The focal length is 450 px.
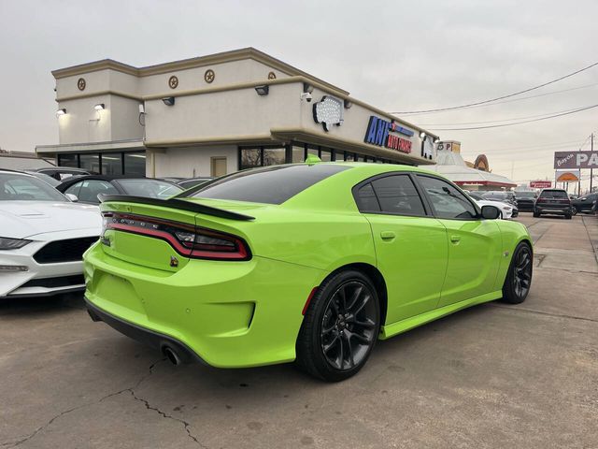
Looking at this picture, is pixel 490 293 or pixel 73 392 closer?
pixel 73 392

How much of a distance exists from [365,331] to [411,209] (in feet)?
3.54

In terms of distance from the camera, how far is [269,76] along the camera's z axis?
22.6 metres

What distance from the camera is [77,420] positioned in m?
2.43

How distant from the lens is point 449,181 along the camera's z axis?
171 inches

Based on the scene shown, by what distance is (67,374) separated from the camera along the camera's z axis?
9.79 ft

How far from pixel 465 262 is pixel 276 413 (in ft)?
7.40

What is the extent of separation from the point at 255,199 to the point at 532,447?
2.10 meters

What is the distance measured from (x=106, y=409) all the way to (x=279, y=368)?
113 centimetres

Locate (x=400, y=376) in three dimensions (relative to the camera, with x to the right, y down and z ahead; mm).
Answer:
(690, 1034, 3035)

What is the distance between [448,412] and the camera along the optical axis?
2.58 m

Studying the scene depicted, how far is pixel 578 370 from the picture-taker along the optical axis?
318 centimetres

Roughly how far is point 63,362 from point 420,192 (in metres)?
3.04

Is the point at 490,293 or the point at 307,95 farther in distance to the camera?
the point at 307,95

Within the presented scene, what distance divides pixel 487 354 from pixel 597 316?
191 cm

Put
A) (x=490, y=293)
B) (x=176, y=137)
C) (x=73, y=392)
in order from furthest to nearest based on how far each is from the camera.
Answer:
(x=176, y=137)
(x=490, y=293)
(x=73, y=392)

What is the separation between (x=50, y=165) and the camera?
2600 cm

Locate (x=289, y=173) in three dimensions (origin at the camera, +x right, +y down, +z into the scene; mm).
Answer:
(-76, -394, 3447)

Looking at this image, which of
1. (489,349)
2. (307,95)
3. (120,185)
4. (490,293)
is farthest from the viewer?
(307,95)

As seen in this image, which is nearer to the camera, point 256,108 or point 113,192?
point 113,192

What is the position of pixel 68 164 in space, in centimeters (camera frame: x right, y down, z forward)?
(-1189, -311, 2302)

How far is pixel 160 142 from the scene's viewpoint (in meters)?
17.6

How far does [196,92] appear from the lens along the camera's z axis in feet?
54.9
